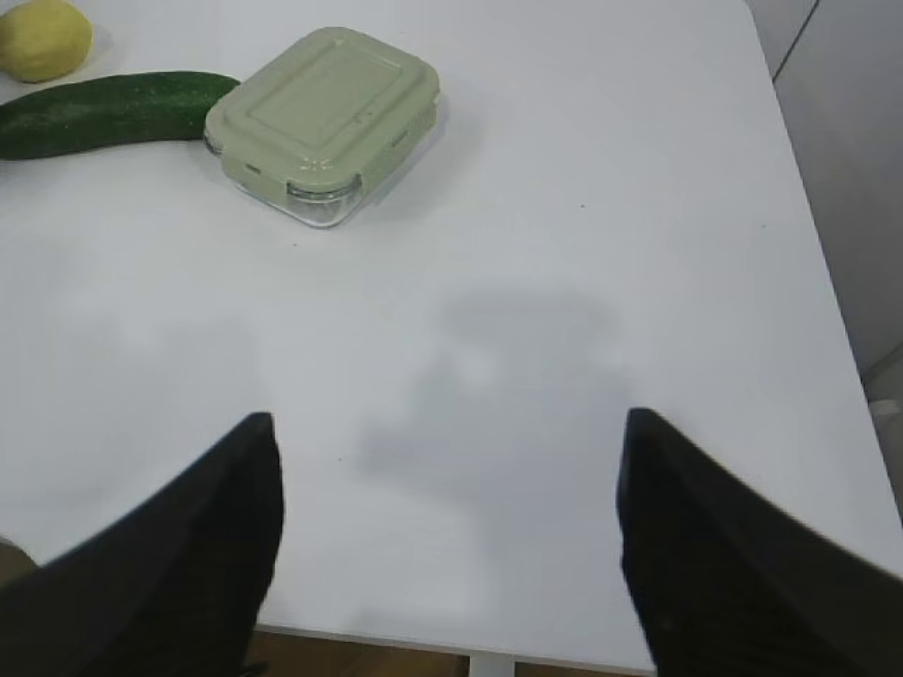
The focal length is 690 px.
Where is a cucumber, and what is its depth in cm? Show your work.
Pixel: (146, 106)
Edges: (113, 76), (121, 143)
Size in the image = sqrt((121 - 113)^2 + (143 - 76)^2) = 67 px
Actual size: about 4.1 cm
Distance = focal length * actual size / size in the image = 690 * 4.1 / 67 = 42.2 cm
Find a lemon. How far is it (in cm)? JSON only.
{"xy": [45, 34], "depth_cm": 46.8}
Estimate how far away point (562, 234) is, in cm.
46.0
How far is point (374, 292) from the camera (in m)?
0.42
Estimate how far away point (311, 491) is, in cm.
34.5
